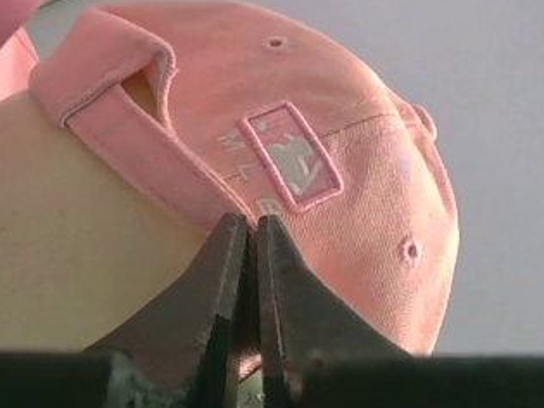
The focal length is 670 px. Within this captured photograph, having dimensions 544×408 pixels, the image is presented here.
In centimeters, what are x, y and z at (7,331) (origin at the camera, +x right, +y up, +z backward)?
(-6.4, -3.0, -16.4)

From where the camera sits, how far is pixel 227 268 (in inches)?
4.21

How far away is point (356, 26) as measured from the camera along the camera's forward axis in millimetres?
775

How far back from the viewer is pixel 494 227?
0.752 metres

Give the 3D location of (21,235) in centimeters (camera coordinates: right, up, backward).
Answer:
(-6.4, -0.8, -17.3)

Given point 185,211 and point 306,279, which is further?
point 185,211

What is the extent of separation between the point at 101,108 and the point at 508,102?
65.9 cm

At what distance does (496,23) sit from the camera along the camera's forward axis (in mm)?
755

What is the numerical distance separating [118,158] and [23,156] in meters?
0.030

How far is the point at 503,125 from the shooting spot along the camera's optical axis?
2.468ft

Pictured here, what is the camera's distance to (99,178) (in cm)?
17.7

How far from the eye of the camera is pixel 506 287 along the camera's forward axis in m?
0.751

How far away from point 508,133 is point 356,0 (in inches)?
9.15

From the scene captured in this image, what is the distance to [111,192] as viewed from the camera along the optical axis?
0.574 feet

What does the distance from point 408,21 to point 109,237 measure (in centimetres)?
66.8

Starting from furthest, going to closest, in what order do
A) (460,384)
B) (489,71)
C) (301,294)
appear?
(489,71) > (301,294) > (460,384)

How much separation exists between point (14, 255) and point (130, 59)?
5.9cm

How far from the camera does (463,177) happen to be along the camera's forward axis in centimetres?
75.8

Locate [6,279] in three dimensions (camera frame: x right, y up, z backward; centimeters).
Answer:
(-6.7, -1.9, -16.9)

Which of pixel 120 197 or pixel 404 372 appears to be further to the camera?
pixel 120 197

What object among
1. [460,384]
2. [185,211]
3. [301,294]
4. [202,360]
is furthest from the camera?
[185,211]

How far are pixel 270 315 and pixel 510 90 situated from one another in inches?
28.64

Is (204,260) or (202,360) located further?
(204,260)
